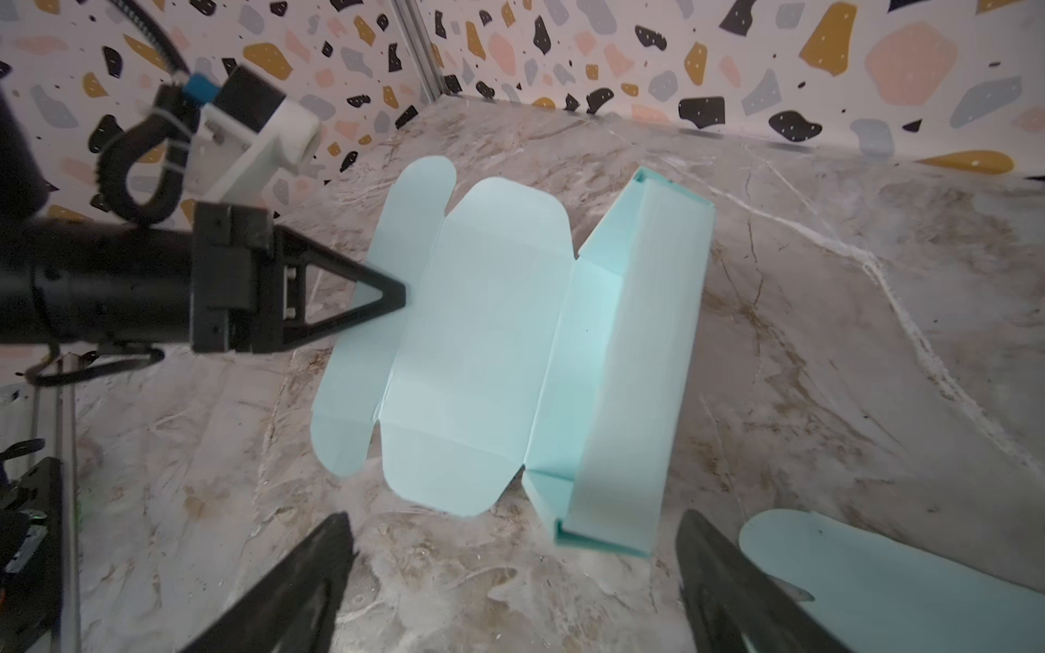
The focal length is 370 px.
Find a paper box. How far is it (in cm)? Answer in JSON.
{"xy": [528, 365], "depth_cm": 25.3}
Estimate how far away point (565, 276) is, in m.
0.265
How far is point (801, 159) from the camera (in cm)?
36.1
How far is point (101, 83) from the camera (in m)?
0.467
